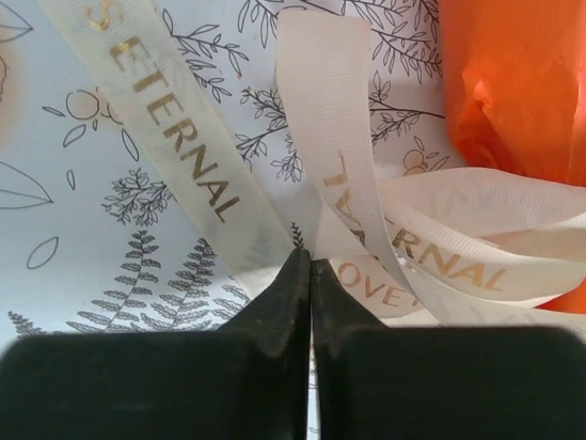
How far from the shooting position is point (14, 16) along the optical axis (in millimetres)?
105

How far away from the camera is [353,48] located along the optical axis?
124 millimetres

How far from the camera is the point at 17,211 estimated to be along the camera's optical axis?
121 millimetres

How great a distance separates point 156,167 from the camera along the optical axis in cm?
12.9

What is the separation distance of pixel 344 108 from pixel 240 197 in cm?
4.6

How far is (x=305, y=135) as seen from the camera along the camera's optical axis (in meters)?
0.125

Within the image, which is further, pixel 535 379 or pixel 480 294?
pixel 480 294

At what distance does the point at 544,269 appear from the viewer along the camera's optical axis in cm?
11.9

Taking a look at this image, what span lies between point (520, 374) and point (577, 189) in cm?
10.8

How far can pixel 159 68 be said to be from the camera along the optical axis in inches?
4.69

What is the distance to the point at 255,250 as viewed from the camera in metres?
0.150

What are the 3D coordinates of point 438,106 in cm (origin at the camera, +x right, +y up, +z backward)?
(5.4, 4.2, -15.3)

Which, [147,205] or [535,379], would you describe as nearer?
[535,379]

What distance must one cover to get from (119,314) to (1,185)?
5.3cm

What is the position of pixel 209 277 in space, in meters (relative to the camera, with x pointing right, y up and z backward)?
(-0.029, -0.020, -0.148)

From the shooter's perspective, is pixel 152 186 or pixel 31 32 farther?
pixel 152 186

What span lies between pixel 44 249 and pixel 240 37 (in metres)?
0.086
